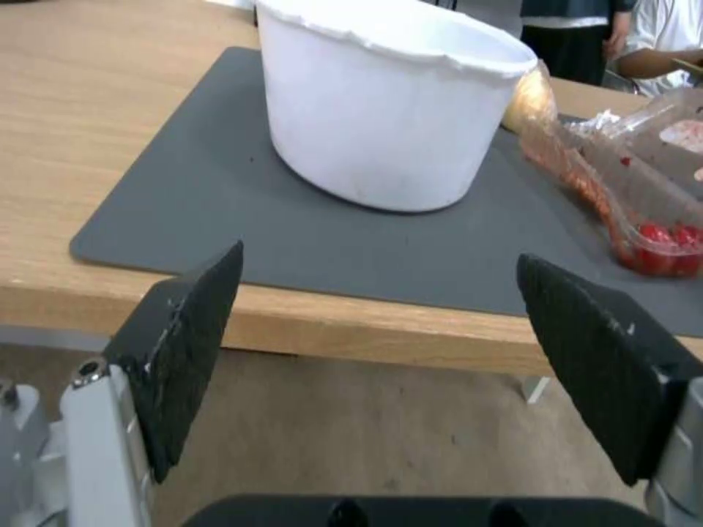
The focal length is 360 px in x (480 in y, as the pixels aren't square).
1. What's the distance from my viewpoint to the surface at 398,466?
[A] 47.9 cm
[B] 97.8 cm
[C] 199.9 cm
[B] 97.8 cm
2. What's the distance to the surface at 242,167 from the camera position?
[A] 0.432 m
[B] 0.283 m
[B] 0.283 m
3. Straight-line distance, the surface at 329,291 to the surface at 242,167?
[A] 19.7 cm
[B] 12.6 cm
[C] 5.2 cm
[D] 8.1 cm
[B] 12.6 cm
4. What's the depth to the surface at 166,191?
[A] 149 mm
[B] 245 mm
[B] 245 mm
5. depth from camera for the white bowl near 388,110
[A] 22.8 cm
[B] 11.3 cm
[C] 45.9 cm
[A] 22.8 cm
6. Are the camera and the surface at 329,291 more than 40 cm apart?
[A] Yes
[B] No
[B] No
